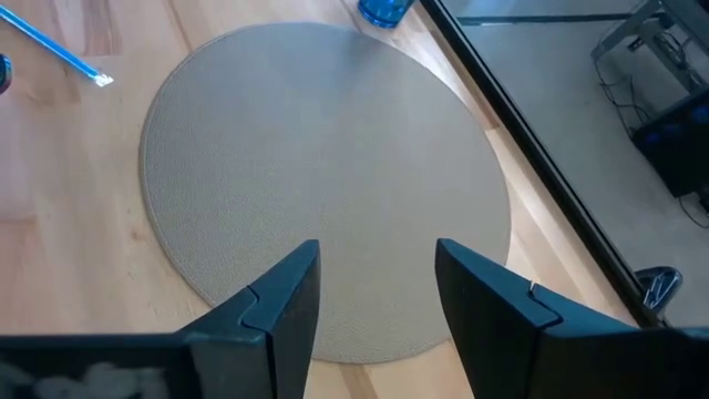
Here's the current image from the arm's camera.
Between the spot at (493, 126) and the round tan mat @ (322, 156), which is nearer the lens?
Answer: the round tan mat @ (322, 156)
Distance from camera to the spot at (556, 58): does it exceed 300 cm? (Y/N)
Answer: N
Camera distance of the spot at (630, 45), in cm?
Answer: 280.7 cm
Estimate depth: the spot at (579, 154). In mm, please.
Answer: 1962 mm
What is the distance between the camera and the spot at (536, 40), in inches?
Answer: 93.5 in
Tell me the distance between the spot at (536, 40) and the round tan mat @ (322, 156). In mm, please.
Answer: 2584 mm
